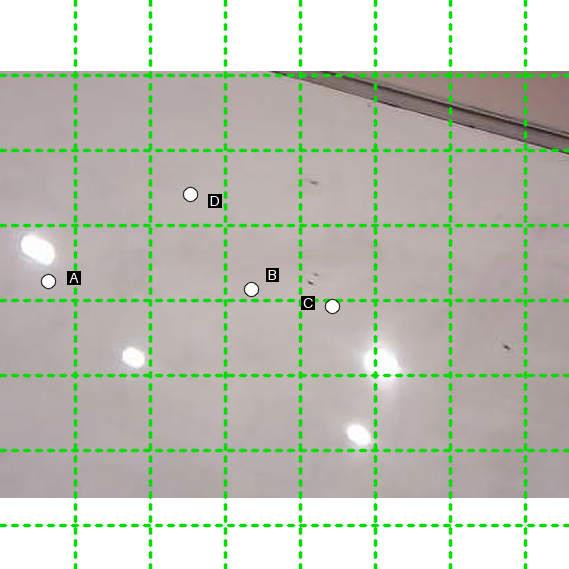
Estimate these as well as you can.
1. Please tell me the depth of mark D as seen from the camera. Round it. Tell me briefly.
41 cm or so.
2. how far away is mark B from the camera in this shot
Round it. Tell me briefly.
38 cm.
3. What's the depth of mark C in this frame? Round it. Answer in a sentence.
That's 38 cm.
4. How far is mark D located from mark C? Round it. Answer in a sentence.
It comes to 12 cm.
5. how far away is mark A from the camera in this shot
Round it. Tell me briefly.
39 cm, roughly.
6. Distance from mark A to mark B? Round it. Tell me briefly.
Close to 12 cm.
